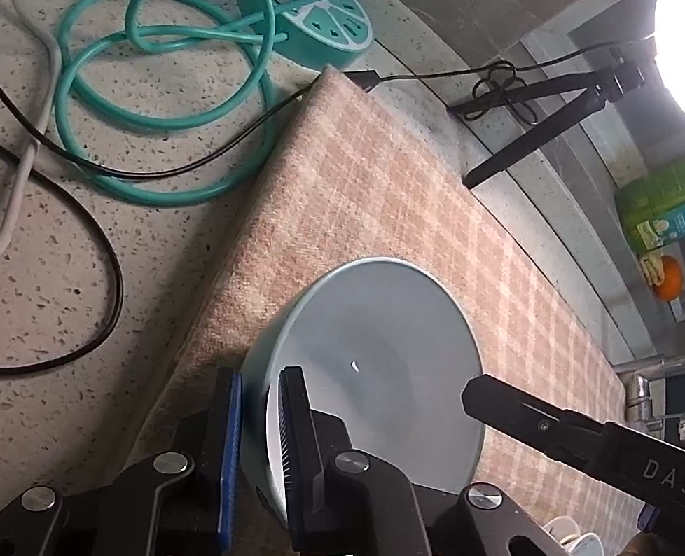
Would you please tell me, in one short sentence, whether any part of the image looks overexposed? Yes, the bright light in the top right corner is blown out to white.
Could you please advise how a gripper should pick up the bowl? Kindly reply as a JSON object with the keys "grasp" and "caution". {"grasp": "Pinch the wall at the rim, with one finger inside and one outside, then lift slowly.", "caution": "Use gentle, steady force so the bowl does not slip or tip."}
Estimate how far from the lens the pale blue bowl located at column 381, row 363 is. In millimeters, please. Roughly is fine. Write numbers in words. one hundred eighty millimetres
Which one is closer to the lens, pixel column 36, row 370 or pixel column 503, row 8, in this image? pixel column 36, row 370
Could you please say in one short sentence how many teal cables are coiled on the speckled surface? There appears to be one coiled teal cable.
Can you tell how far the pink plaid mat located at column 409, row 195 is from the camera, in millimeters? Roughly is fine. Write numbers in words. two hundred eighty-four millimetres
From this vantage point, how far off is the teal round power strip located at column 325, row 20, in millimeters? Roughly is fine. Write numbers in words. two hundred ninety-seven millimetres
